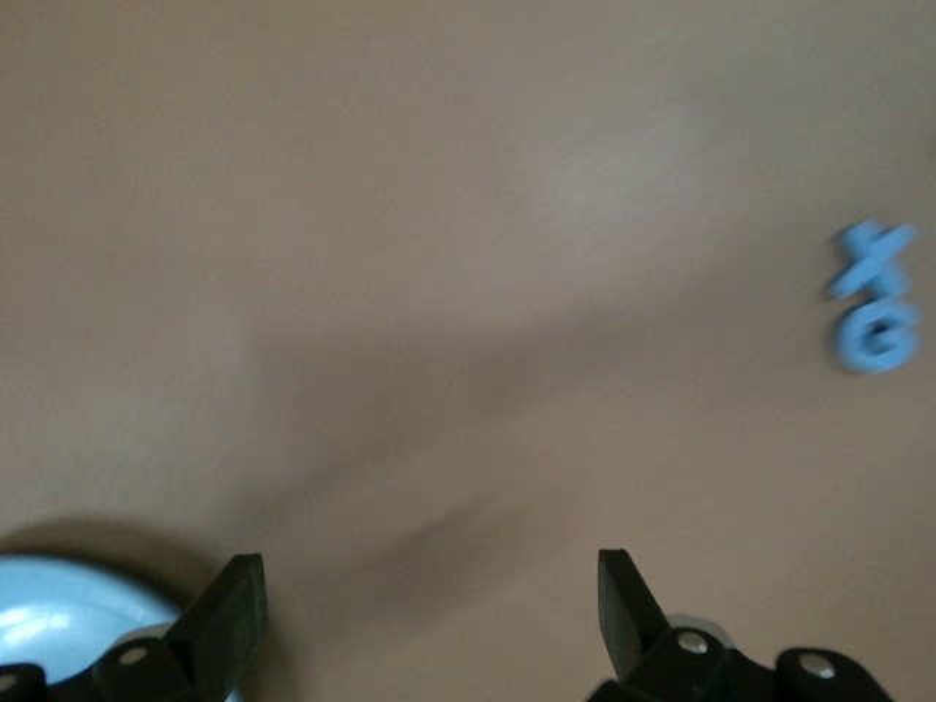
How far the fingers are from the blue plate at column 43, row 607? Round it. 21 centimeters
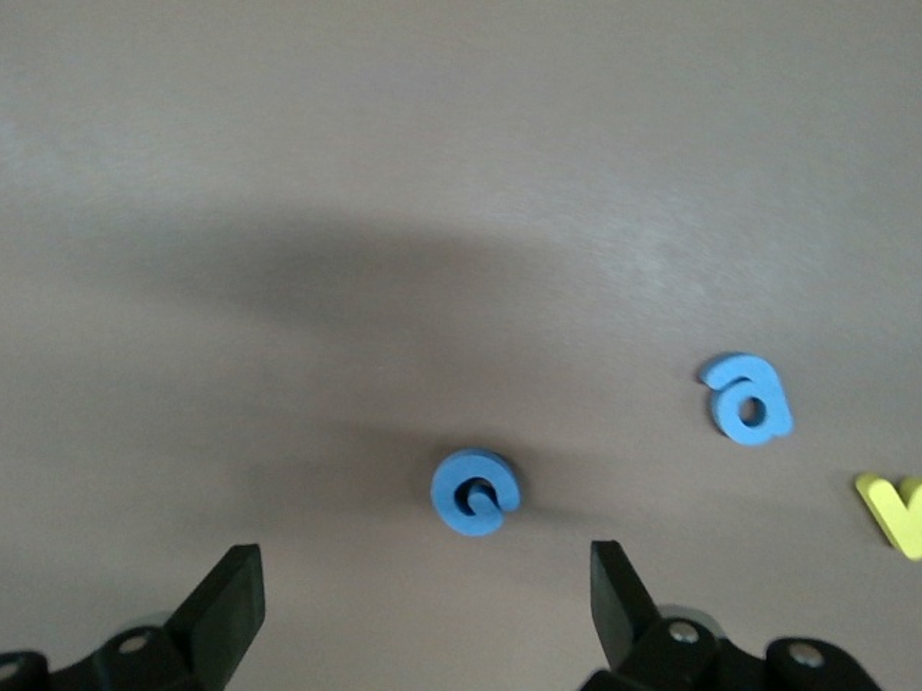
How far the fingers are from the yellow letter at column 901, row 516? Round it. 17 centimeters
